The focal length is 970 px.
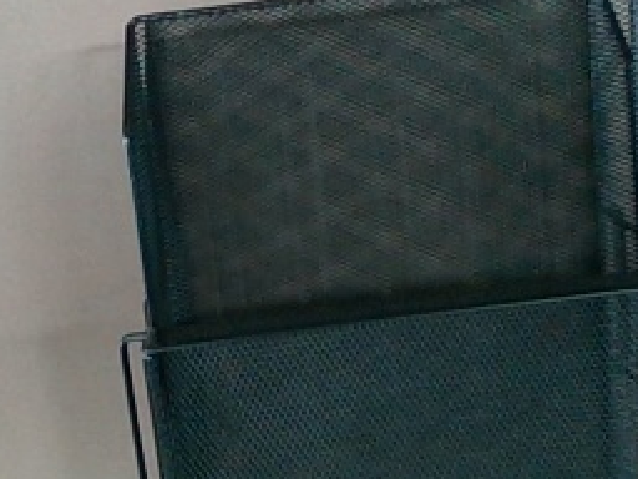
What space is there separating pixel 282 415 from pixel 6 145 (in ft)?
0.724

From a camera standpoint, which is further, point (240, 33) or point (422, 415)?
point (422, 415)

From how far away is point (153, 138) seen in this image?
515 mm

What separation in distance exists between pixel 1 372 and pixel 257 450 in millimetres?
156

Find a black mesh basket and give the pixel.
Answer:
(367, 143)

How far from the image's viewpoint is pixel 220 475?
57.1cm

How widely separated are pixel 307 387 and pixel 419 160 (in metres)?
0.145

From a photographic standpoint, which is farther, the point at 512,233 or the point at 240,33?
the point at 512,233

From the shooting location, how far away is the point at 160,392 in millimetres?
421

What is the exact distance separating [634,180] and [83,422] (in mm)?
332

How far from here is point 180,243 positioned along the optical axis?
0.538 metres

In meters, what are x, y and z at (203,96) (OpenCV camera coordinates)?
(-0.064, -0.079, 0.523)

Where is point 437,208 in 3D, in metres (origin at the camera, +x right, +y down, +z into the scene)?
(0.065, -0.018, 0.550)

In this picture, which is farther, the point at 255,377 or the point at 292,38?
the point at 255,377

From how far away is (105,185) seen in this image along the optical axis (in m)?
0.531

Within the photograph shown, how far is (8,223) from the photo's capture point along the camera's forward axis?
0.531m

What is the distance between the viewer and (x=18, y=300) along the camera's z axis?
54.1cm

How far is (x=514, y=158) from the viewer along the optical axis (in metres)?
0.547
